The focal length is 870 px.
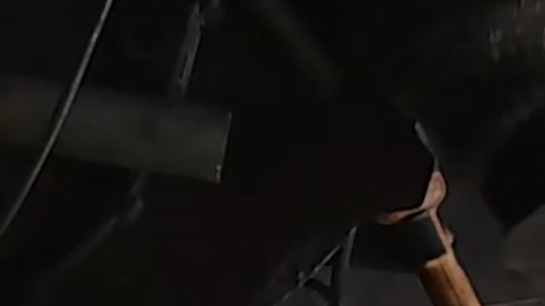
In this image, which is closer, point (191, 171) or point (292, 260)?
point (191, 171)

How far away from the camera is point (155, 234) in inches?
16.39

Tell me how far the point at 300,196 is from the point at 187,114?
7.7 cm

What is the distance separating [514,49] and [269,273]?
14.9 centimetres

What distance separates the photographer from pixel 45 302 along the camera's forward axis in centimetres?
39.7

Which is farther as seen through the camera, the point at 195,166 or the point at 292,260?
the point at 292,260

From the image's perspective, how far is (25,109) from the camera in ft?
1.234

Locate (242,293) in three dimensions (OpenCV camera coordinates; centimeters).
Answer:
(-1.4, 6.4, 40.8)

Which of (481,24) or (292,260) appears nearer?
(481,24)

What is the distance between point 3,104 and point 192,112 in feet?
0.278

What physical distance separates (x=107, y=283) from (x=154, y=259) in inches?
0.98

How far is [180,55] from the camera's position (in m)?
0.401

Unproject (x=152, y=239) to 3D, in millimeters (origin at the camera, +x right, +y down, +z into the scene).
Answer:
(-57, 41, 416)

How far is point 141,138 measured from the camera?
1.219 feet

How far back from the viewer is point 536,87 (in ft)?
1.134

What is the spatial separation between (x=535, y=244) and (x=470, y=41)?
3.23 inches

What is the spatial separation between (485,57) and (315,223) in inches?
4.61

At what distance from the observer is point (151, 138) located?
1.217 ft

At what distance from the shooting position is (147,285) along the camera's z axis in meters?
0.416

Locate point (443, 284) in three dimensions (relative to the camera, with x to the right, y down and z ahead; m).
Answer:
(0.126, 0.097, 0.675)

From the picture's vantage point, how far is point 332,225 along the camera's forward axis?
1.390ft
